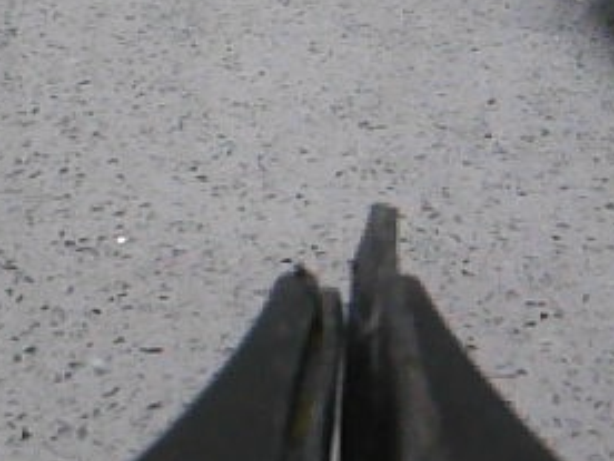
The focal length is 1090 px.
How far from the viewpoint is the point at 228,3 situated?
1.157 ft

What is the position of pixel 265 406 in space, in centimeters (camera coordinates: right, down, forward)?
(-0.3, 1.4, 9.2)

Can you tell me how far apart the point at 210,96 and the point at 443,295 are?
0.100 meters

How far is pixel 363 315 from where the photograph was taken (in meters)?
0.119

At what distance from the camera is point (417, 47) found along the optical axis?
33.4 centimetres

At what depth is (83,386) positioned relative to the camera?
208 millimetres

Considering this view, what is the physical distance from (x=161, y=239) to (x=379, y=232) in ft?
0.360

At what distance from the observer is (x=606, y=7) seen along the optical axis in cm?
37.0

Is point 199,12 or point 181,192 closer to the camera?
point 181,192

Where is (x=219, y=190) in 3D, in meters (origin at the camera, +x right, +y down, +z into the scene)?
(-0.021, -0.010, 0.263)

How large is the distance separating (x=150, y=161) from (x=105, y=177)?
0.012 m

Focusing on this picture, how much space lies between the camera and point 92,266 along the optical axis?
237 millimetres

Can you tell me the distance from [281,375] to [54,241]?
153mm

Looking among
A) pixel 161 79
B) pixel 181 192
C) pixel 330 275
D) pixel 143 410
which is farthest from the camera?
pixel 161 79

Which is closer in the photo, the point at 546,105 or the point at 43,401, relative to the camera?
the point at 43,401

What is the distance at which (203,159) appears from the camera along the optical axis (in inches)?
10.78

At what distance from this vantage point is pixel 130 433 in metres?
0.200

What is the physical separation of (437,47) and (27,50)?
0.122 metres

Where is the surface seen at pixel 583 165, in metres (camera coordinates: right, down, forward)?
(0.072, -0.017, 0.282)

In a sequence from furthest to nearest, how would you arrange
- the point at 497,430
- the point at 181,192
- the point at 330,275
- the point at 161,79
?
1. the point at 161,79
2. the point at 181,192
3. the point at 330,275
4. the point at 497,430

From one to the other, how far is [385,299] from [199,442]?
0.117 feet

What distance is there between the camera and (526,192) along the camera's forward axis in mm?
270

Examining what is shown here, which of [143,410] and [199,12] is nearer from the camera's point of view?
[143,410]
